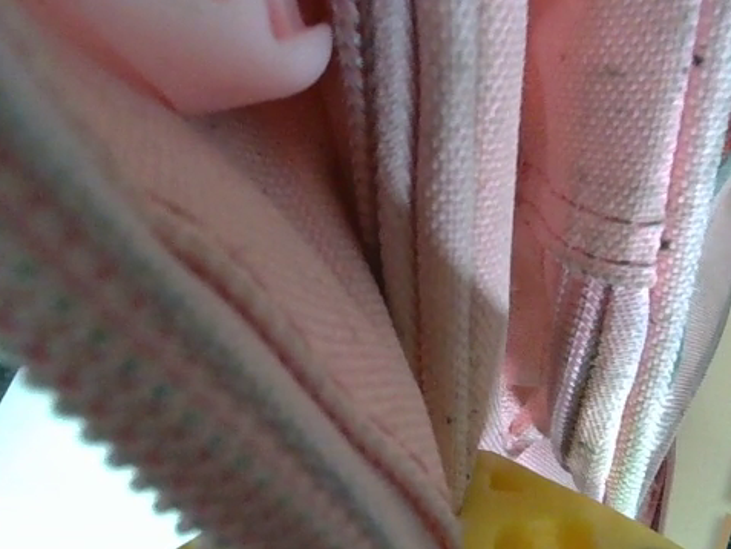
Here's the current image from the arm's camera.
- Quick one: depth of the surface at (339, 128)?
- Depth: 7.1cm.
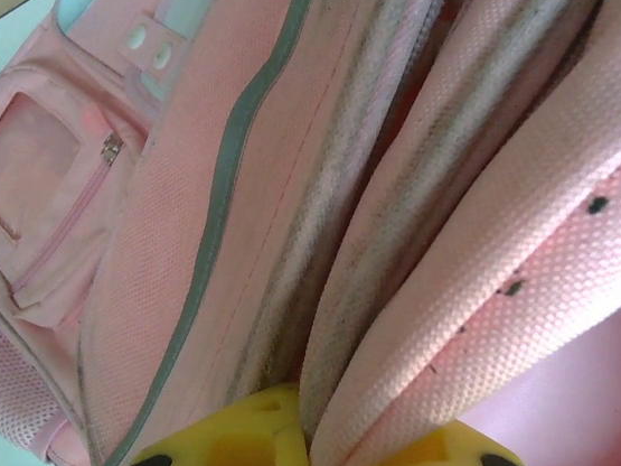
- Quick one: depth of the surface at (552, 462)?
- Depth: 16.4cm.
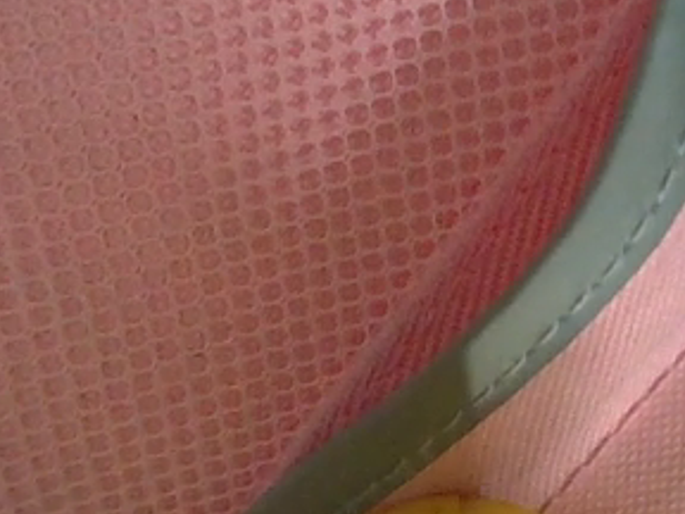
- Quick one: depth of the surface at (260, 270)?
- Depth: 9.0cm.
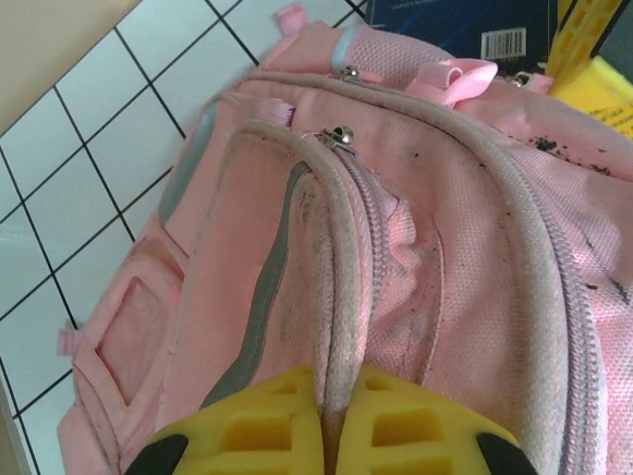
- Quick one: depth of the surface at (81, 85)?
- Depth: 47.6cm.
